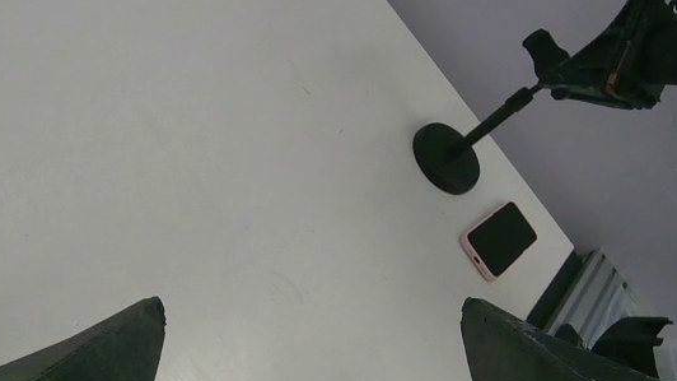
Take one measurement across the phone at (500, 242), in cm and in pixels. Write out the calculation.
Physical size ≈ 7.4 cm
Edges: (483, 219), (515, 262)
Size in the image = √((515 − 483)² + (262 − 219)²) = 54 px
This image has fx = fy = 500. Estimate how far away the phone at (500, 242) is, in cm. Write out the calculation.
Distance = focal length × physical size ÷ size in the image = 500 × 7.4 ÷ 54 = 68.5 cm
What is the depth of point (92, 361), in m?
0.101
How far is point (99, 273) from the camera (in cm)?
41.7
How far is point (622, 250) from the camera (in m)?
0.812
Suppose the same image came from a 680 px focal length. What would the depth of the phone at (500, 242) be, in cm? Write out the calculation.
Distance = focal length × physical size ÷ size in the image = 680 × 7.4 ÷ 54 = 93.2 cm
